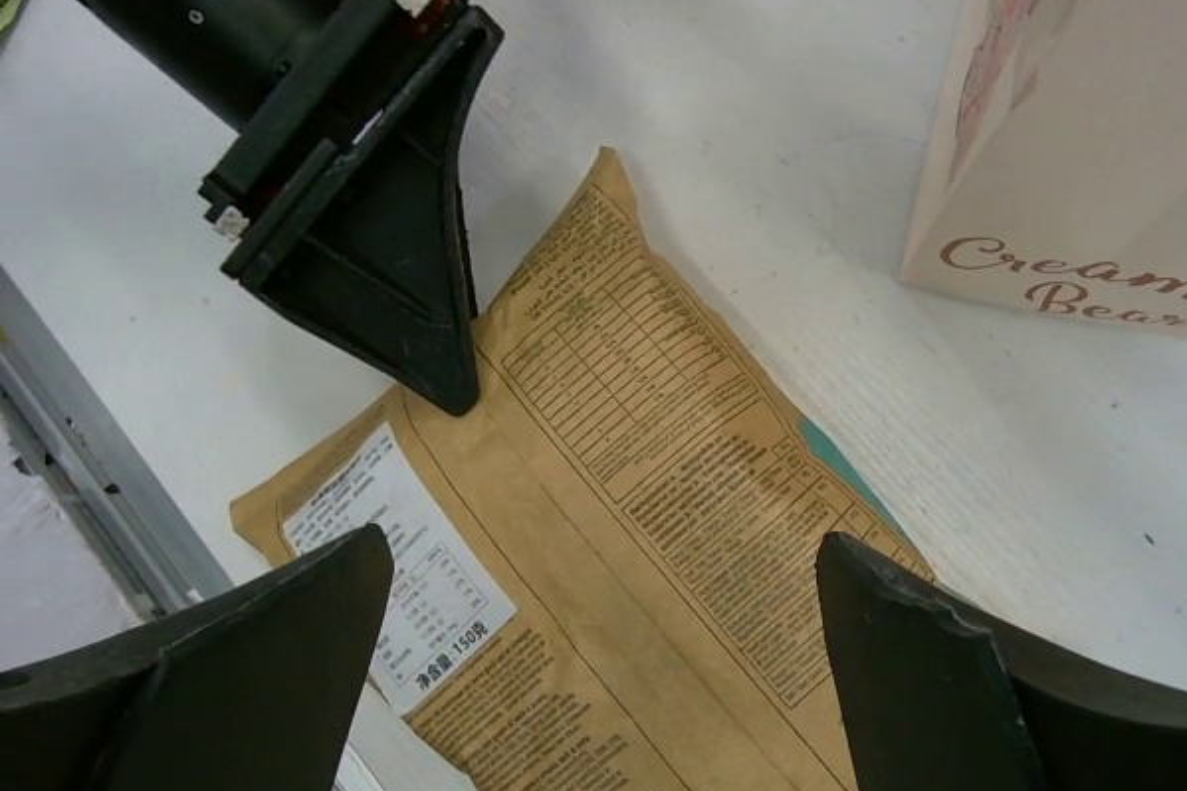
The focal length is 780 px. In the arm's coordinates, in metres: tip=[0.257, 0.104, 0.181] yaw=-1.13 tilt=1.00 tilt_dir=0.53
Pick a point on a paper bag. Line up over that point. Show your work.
Paper bag: at (1094, 189)
Where the gripper would land: (654, 548)
Error right in the image: about 0.117 m
Error up in the image: about 0.094 m
Image right, in the arm's axes = (cos(yaw), sin(yaw)) = (cos(-1.13), sin(-1.13)) = (0.427, -0.904)
Image up, in the arm's axes = (-sin(yaw), cos(yaw)) = (0.904, 0.427)
Move = error right * image right + error up * image up = 0.117 * (0.427, -0.904) + 0.094 * (0.904, 0.427) = (0.135, -0.066) m
Target = tip + move = (0.257, 0.104) + (0.135, -0.066) = (0.392, 0.038) m
Length of the move = sqrt(0.135^2 + (-0.066)^2) = 0.150 m
Lined up before the move (within 0.02 m)? 0.150 >= 0.02, so no
